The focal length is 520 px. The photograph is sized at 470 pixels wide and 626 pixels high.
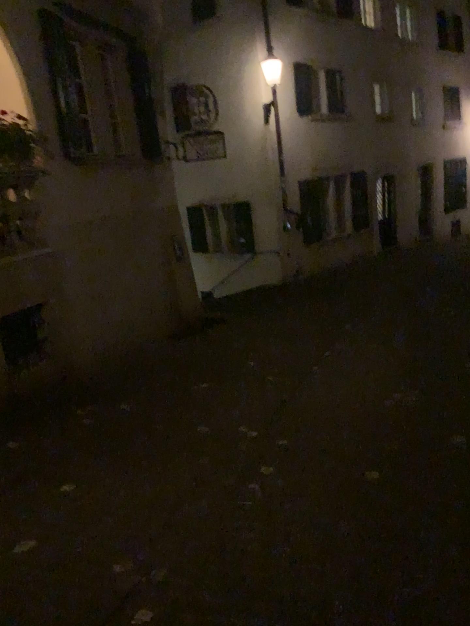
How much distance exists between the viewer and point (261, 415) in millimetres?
4625

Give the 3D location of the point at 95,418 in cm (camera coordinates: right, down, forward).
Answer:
(-125, 101, 472)

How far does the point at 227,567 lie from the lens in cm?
251

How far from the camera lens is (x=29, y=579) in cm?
252

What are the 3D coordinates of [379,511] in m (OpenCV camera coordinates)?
(0.80, 1.13, 2.88)

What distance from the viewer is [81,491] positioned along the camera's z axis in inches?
133

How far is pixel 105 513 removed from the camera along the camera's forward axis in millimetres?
3105

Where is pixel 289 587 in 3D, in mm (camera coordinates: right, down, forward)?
(245, 1252, 2326)

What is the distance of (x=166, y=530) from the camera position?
9.50 feet

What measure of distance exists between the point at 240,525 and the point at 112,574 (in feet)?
2.35

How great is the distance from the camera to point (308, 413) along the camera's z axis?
4.59 metres

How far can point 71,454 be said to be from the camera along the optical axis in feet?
13.0

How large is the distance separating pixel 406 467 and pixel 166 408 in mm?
2334

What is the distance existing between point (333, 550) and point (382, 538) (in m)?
0.27

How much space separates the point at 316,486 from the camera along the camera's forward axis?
128 inches
